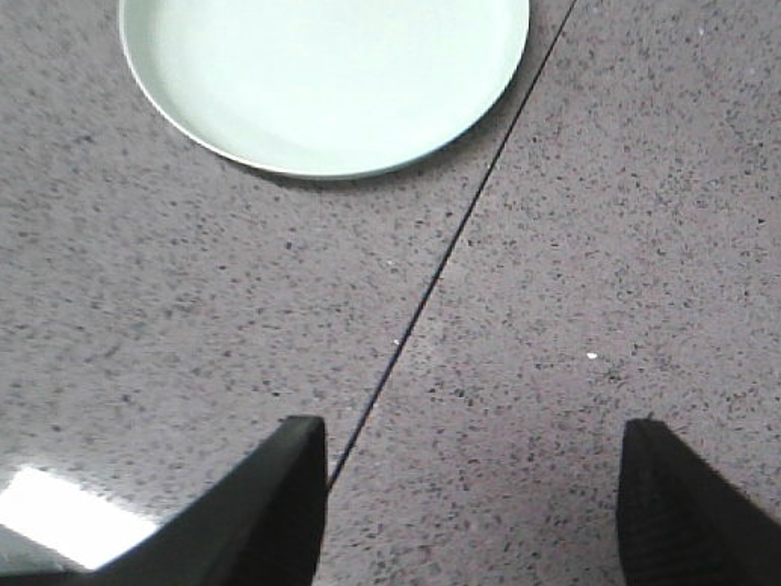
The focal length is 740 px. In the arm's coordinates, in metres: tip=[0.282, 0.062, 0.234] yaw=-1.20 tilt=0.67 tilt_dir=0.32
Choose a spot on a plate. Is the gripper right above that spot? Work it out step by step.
Plate: pixel (325, 53)
Going straight down, the gripper lands at: (448, 494)
Offset right in the picture ~ -0.064 m
Offset up in the picture ~ 0.204 m
Picture right, in the arm's axes = (cos(yaw), sin(yaw)) = (cos(-1.20), sin(-1.20)) = (0.362, -0.932)
Picture up, in the arm's axes = (-sin(yaw), cos(yaw)) = (0.932, 0.362)
Move = offset right * picture right + offset up * picture up = -0.064 * (0.362, -0.932) + 0.204 * (0.932, 0.362) = (0.167, 0.133) m
New position = tip + move = (0.282, 0.062) + (0.167, 0.133) = (0.449, 0.195) m
Length of the move = sqrt(0.167**2 + 0.133**2) = 0.213 m
Lined up (within 0.02 m)? 0.213 >= 0.02, so no
